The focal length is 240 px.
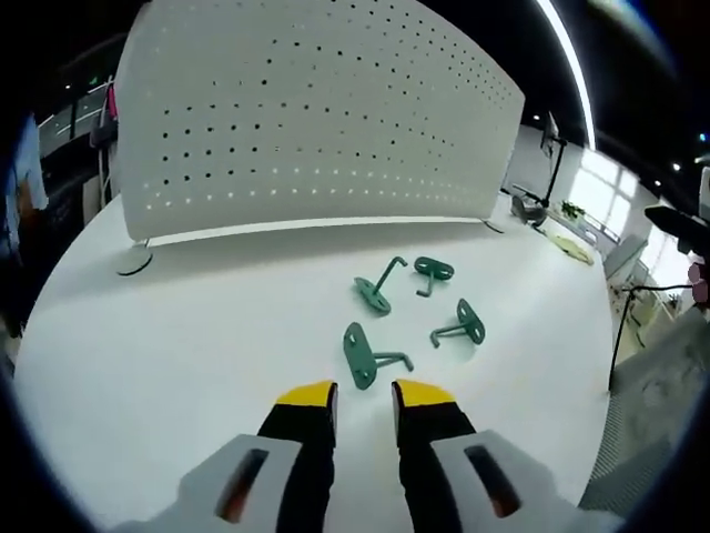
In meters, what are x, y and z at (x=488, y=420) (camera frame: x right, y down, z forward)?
(0.087, 0.101, 0.119)

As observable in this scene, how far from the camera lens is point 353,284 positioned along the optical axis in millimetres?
219

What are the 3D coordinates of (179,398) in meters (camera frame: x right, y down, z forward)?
(-0.107, 0.075, 0.092)

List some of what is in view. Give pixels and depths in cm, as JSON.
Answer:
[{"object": "pegboard", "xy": [311, 111], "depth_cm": 21.4}, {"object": "white table", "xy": [166, 333], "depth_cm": 12.4}]

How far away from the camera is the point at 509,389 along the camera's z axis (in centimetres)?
14.2

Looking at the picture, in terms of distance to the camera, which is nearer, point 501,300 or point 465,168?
point 501,300

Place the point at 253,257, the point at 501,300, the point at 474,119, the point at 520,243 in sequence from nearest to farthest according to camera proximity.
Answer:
the point at 253,257 → the point at 501,300 → the point at 474,119 → the point at 520,243

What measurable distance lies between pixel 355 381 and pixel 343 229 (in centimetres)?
22.4

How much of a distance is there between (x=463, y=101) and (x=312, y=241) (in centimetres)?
34.3

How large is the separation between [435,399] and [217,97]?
295 millimetres

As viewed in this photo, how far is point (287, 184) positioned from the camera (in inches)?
10.09

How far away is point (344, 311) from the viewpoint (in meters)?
0.187

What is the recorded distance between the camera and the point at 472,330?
0.589ft

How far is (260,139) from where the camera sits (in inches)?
8.15

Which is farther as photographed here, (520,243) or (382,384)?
(520,243)

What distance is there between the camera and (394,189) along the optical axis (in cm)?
34.0

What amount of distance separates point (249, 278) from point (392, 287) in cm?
13.6

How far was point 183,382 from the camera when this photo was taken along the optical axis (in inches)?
3.99
